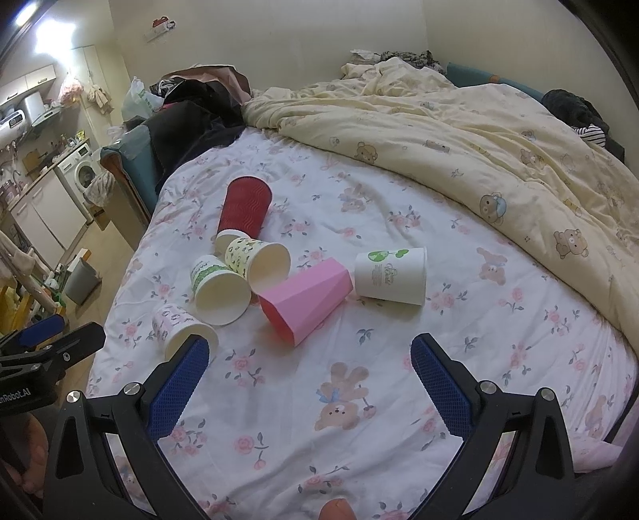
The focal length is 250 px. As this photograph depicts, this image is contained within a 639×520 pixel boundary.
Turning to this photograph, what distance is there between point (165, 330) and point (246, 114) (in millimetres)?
956

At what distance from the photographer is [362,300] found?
0.299 metres

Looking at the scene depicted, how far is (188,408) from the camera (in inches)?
8.85

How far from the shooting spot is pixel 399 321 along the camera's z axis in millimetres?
271

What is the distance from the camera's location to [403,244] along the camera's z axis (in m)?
0.351

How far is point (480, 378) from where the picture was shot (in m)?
0.194

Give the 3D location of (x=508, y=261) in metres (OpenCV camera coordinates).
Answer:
(0.292, -0.007, 0.274)

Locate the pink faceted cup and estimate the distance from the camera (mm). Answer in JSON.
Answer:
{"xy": [307, 298], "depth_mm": 253}

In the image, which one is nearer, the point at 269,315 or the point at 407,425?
the point at 407,425

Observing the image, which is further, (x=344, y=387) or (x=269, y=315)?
(x=269, y=315)

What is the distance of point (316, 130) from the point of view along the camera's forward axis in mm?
570

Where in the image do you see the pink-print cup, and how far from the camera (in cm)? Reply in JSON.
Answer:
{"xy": [182, 327], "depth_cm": 22.9}

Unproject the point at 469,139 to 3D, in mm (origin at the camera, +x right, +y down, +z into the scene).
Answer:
(367, -293, 424)

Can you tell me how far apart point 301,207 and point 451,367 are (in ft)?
1.341

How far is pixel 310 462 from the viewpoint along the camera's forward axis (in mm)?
176

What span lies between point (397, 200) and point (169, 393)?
0.416 m

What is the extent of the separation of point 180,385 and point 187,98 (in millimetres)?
1251

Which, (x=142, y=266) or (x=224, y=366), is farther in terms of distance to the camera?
(x=142, y=266)

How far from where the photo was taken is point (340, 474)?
0.511 feet
